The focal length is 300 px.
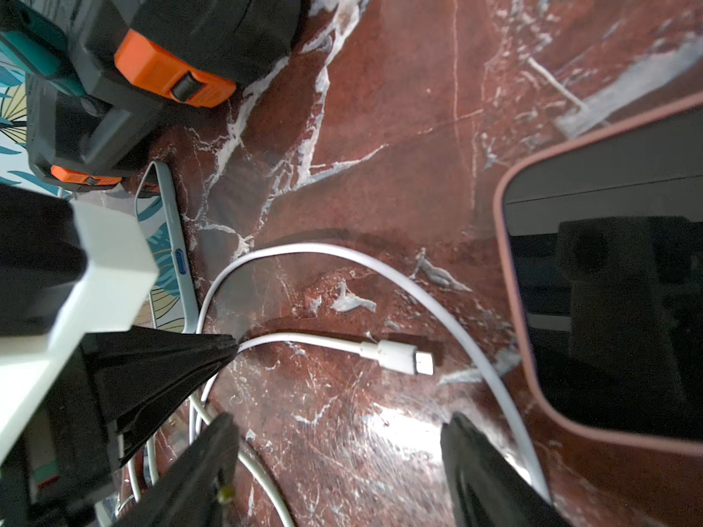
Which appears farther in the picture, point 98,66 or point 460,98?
point 98,66

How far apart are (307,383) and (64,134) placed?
0.945 ft

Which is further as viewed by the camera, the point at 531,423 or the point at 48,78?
the point at 48,78

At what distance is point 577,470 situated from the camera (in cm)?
9.2

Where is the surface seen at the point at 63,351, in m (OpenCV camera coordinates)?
(-0.086, 0.024, 0.085)

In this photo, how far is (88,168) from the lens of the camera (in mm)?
264

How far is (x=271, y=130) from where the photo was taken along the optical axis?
0.17 meters

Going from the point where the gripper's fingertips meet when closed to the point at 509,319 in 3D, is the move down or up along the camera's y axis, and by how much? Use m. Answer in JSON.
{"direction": "up", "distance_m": 0.032}

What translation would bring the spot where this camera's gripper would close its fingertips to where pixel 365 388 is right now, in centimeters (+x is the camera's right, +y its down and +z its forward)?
(1.0, 0.5, 4.2)

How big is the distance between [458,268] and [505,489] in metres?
0.06

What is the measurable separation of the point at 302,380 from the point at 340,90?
14.1 cm

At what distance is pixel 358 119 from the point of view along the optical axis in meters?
0.14

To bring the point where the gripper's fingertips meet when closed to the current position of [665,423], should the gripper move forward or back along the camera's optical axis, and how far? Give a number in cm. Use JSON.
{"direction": "back", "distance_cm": 2.1}

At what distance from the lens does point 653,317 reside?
0.247 ft

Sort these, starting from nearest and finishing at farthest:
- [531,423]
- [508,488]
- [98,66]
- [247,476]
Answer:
[508,488], [531,423], [98,66], [247,476]

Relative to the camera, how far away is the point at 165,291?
26.4cm

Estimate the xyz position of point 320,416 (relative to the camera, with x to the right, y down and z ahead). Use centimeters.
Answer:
(-1.6, 7.5, 15.5)

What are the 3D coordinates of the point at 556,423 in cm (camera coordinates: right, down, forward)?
(6.3, 4.6, 9.5)

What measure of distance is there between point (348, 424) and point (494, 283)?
93mm

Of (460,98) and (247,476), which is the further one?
(247,476)

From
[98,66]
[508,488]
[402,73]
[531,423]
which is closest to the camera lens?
[508,488]

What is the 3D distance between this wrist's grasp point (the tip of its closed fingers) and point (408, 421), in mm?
42

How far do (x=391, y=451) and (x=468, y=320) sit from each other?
66mm

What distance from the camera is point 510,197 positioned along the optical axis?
93 mm

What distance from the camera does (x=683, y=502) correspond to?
0.262 feet

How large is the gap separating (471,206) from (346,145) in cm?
6.5

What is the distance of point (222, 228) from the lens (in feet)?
0.69
